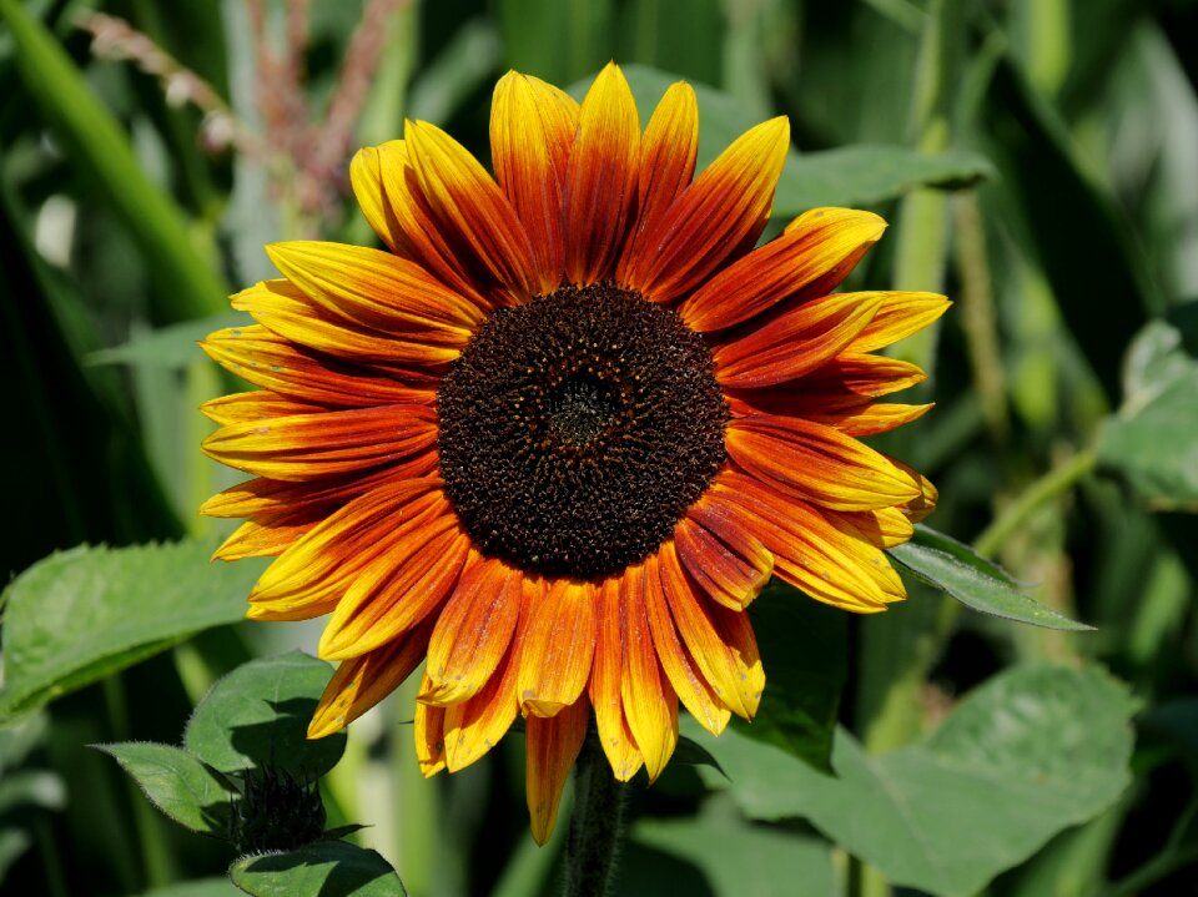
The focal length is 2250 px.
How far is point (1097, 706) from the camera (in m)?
0.60
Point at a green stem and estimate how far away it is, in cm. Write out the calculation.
Location: (1033, 500)
Edge pixels: (976, 549), (1092, 452)
Size in pixels = sqrt((1092 - 976)^2 + (549 - 452)^2) = 151 px
True size ≈ 4.2 cm
Distance from the camera = focal length * true size / size in pixels = 2250 * 4.2 / 151 = 62.6 cm
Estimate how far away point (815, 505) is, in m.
0.44
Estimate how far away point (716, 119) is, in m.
0.53
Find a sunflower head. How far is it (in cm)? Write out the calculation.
Location: (565, 427)
Edge pixels: (253, 614), (884, 227)
Size in pixels = sqrt((884 - 253)^2 + (614 - 227)^2) = 740 px
True size ≈ 14.7 cm
Distance from the camera = focal length * true size / size in pixels = 2250 * 14.7 / 740 = 44.7 cm
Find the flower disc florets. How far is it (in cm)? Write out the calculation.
Location: (579, 431)
Edge pixels: (479, 545), (676, 316)
Size in pixels = sqrt((676 - 479)^2 + (545 - 316)^2) = 302 px
True size ≈ 6.2 cm
Distance from the camera = focal length * true size / size in pixels = 2250 * 6.2 / 302 = 46.2 cm
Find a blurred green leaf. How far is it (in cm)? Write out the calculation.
Location: (975, 579)
Edge pixels: (902, 544), (1090, 629)
Size in pixels = sqrt((1090 - 902)^2 + (629 - 544)^2) = 206 px
True size ≈ 3.9 cm
Distance from the camera = focal length * true size / size in pixels = 2250 * 3.9 / 206 = 42.6 cm
